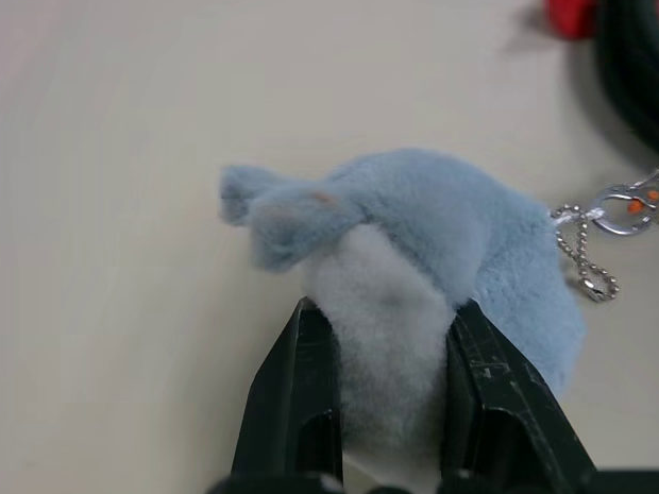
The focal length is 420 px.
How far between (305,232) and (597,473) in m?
0.053

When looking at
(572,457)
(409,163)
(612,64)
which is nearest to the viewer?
(572,457)

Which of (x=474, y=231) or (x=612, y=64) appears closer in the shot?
(x=474, y=231)

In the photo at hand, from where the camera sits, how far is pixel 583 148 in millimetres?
144

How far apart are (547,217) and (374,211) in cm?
5.5

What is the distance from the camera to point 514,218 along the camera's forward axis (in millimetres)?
97

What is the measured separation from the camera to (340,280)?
0.241 feet

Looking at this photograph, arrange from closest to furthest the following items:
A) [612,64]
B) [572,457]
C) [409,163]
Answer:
1. [572,457]
2. [409,163]
3. [612,64]

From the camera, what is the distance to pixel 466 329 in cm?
7.1

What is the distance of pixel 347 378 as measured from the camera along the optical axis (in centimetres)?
7.2

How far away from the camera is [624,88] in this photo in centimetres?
14.0

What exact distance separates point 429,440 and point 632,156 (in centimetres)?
12.3

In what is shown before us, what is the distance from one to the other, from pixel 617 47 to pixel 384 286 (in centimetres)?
13.6

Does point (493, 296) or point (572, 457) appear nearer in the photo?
point (572, 457)

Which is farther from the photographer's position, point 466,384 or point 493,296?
point 493,296

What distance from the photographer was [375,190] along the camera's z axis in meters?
0.075

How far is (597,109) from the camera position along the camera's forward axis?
0.484 ft

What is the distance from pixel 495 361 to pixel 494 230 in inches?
1.45

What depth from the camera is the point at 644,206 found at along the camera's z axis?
0.424 feet

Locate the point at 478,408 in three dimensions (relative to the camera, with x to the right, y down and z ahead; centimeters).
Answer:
(2.2, 2.4, 6.2)

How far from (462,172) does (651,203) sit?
0.084 meters

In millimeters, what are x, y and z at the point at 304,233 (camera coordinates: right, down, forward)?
(-4, -2, 73)

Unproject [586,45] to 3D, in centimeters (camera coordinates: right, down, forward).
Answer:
(9.7, -7.7, 15.7)
